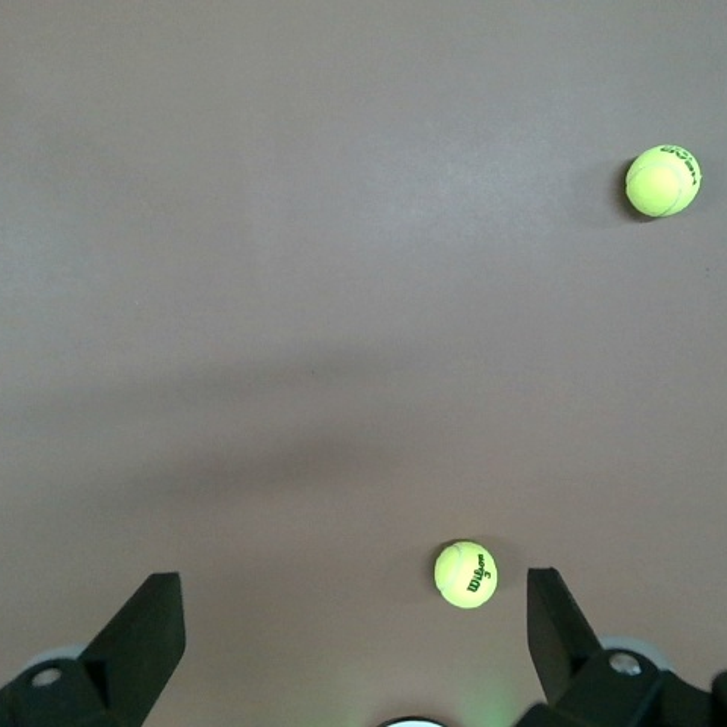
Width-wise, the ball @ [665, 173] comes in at 0.07 meters.
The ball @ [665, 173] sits 0.55 meters from the camera.
